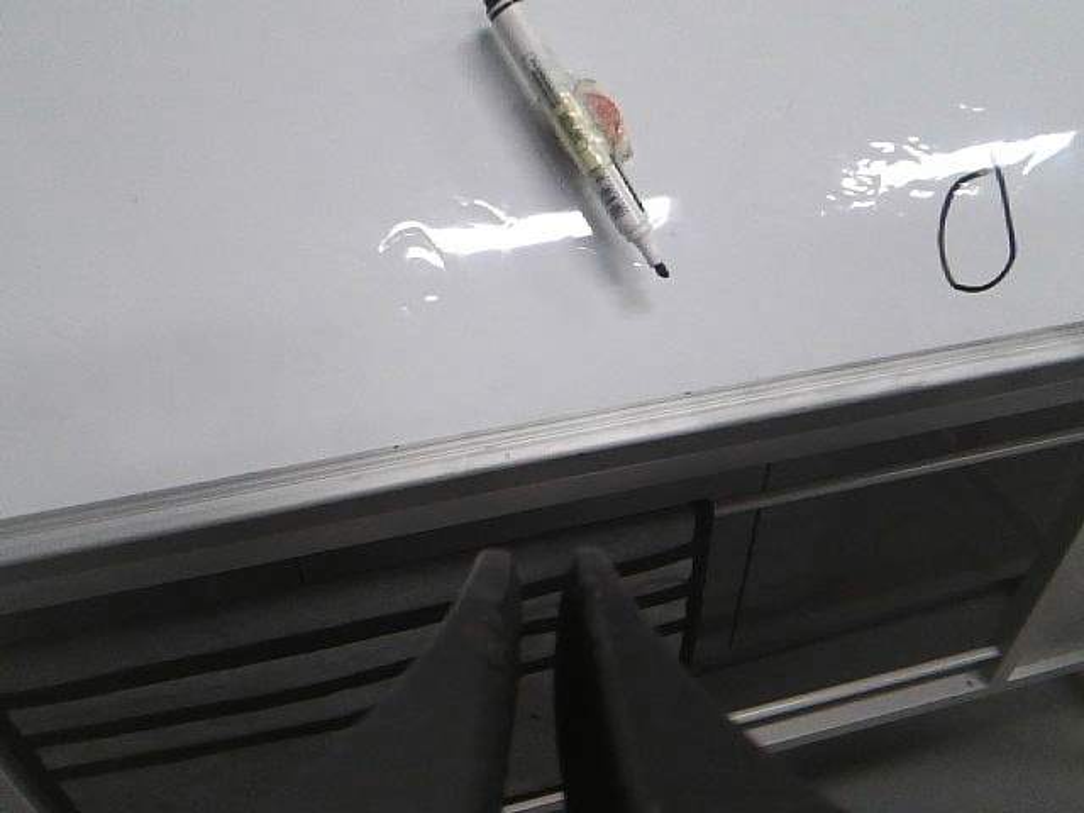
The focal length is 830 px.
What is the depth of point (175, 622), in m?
0.430
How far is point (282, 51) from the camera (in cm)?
34.0
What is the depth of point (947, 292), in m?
0.412
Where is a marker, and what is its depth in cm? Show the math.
Position in the image: (578, 126)
Endpoints: (562, 146), (603, 122)
Apparent size = sqrt((603 - 562)^2 + (146 - 122)^2) = 48 px
Physical size: about 2.0 cm
Depth = focal length * physical size / apparent size = 830 * 2.0 / 48 = 34.6 cm
